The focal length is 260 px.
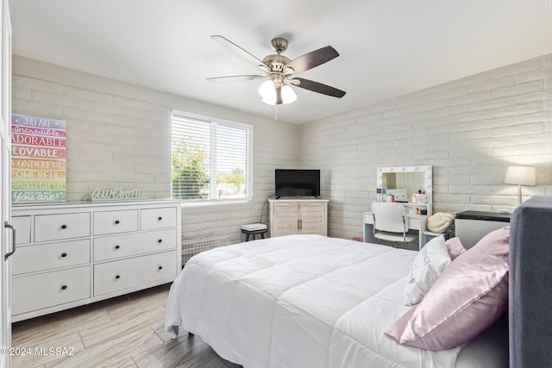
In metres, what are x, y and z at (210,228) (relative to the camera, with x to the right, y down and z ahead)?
(-0.98, 0.68, 3.93)

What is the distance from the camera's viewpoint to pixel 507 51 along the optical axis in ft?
8.40

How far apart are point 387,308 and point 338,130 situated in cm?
376

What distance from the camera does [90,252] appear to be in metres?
2.47

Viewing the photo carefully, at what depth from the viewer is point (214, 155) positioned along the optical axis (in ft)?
13.3

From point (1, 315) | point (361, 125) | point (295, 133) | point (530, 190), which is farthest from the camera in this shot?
point (295, 133)

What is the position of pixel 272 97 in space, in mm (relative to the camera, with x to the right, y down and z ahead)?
(-28, -796, 2404)

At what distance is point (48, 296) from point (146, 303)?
80 cm

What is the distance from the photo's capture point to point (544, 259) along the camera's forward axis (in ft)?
2.13

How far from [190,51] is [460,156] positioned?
3333 mm

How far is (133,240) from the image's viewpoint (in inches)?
108

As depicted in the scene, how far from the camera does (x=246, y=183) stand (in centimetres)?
450

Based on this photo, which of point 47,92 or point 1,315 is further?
point 47,92

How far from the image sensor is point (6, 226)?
3.86 feet

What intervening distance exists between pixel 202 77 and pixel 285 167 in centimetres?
245

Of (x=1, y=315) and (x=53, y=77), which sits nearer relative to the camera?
(x=1, y=315)

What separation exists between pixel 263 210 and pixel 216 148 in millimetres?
1387

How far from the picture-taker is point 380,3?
186cm

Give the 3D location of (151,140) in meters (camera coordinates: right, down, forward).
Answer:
(-1.62, -0.57, 3.38)

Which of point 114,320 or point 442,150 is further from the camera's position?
point 442,150

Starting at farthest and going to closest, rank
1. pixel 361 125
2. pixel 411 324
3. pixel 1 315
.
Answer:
pixel 361 125, pixel 1 315, pixel 411 324

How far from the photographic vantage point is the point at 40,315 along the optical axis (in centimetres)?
228

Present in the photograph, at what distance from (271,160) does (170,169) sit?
1.84m
